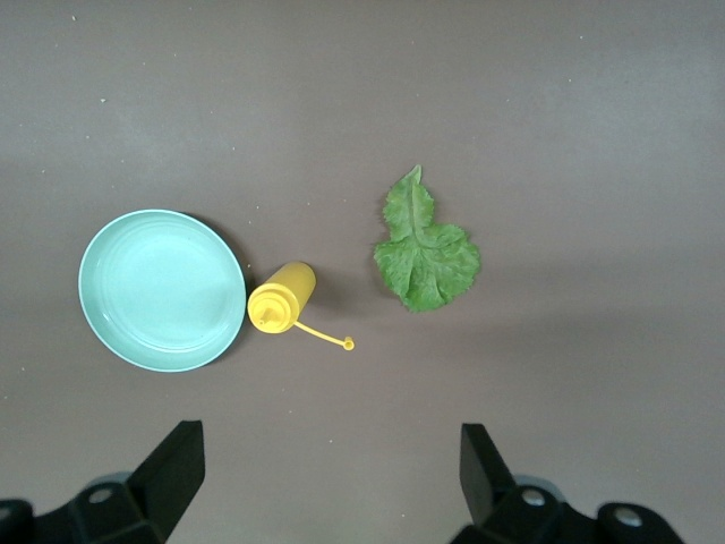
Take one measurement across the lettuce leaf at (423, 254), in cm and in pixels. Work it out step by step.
Actual size ≈ 14.7 cm
Edge pixels: (385, 199), (454, 298)
Size in pixels = √((454 - 385)² + (298 - 199)²) = 121 px
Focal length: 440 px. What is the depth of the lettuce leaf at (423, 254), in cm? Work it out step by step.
Depth = focal length · actual size / size in pixels = 440 · 14.7 / 121 = 53.5 cm
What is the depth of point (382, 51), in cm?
48.8
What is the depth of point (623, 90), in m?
0.496
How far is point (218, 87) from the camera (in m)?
0.495
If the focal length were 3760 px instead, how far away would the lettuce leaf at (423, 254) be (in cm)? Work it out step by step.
Depth = focal length · actual size / size in pixels = 3760 · 14.7 / 121 = 456.8 cm
